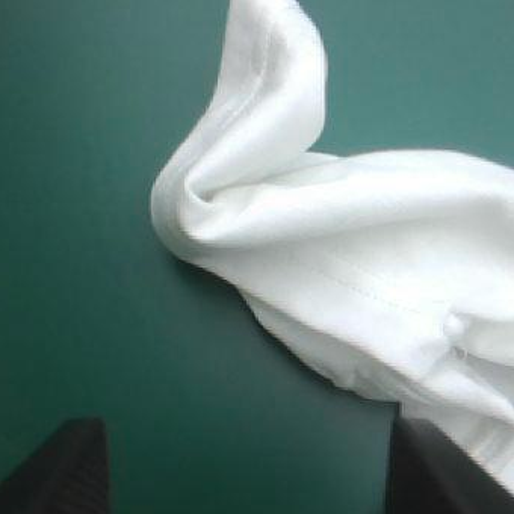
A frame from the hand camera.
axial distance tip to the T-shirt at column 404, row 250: 9.8 centimeters
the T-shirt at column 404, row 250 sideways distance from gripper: right 4.4 centimeters
